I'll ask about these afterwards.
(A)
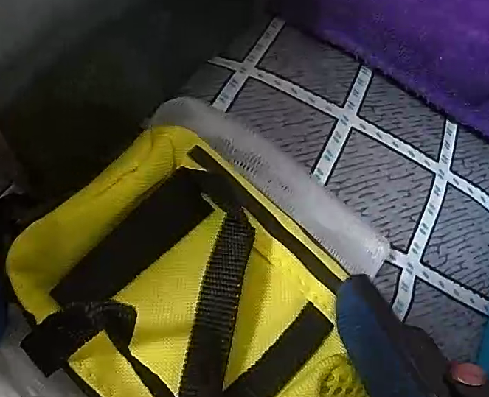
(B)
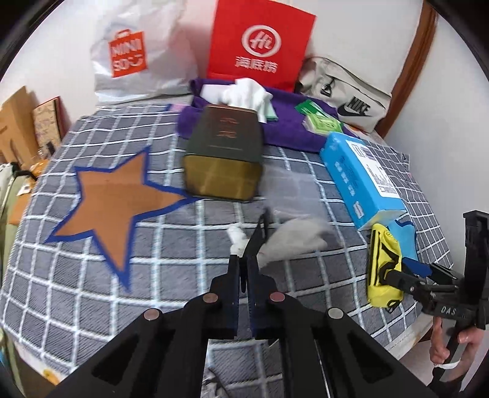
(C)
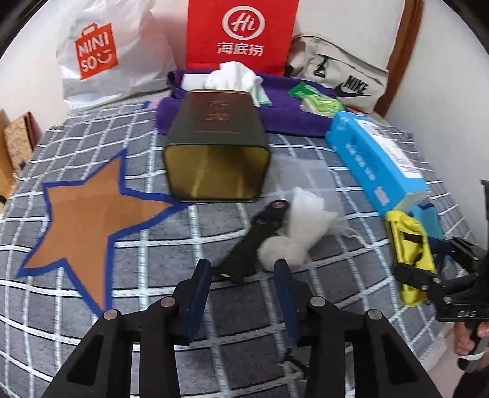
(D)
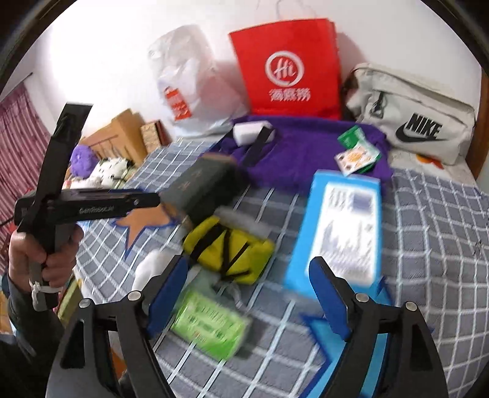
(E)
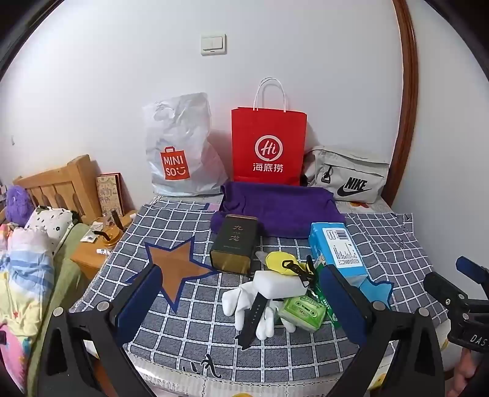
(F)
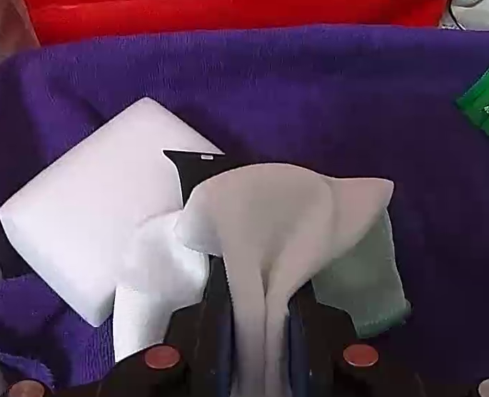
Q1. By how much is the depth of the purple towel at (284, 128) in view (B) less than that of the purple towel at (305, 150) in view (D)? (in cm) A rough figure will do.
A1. 8 cm

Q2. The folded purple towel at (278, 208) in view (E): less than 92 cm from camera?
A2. yes

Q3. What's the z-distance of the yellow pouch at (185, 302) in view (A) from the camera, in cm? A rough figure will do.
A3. about 11 cm

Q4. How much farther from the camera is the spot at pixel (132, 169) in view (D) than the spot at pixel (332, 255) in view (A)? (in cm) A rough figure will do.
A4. 90 cm

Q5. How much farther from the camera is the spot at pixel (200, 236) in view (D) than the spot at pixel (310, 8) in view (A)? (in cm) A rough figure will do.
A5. 6 cm

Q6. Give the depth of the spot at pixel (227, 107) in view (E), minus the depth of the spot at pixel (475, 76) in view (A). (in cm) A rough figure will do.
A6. 44 cm

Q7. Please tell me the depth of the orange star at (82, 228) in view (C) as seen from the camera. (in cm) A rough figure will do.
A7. about 13 cm

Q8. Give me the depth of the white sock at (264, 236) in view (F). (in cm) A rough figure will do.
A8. about 11 cm

